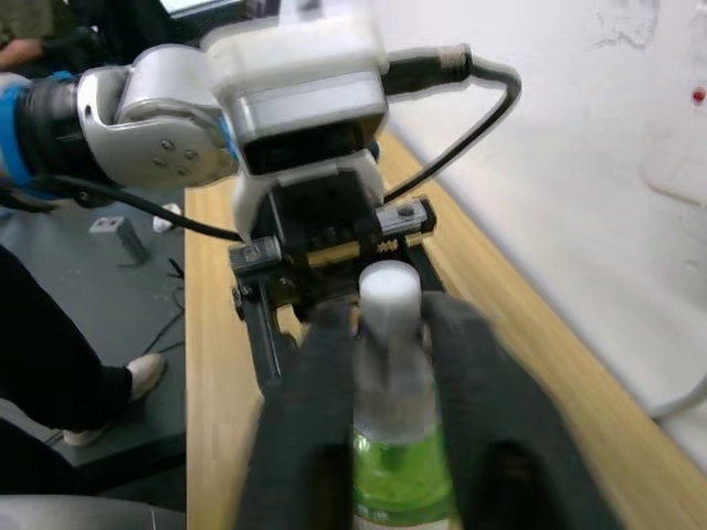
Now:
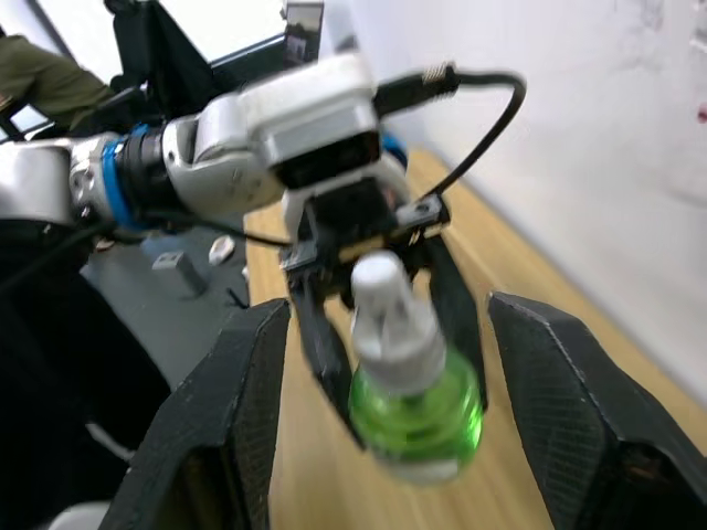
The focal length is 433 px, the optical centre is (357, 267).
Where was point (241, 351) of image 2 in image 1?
on the gripper
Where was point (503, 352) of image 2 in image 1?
on the gripper
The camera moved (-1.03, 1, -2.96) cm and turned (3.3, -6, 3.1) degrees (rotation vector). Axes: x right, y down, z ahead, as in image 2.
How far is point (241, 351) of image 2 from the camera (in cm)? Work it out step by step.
Same point in image 1: it moves with the camera, so can't triangulate
Depth by eye ~ 7.3 cm
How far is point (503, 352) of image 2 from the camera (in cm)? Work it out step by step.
Same point in image 1: it moves with the camera, so can't triangulate
Depth by eye ~ 9.7 cm
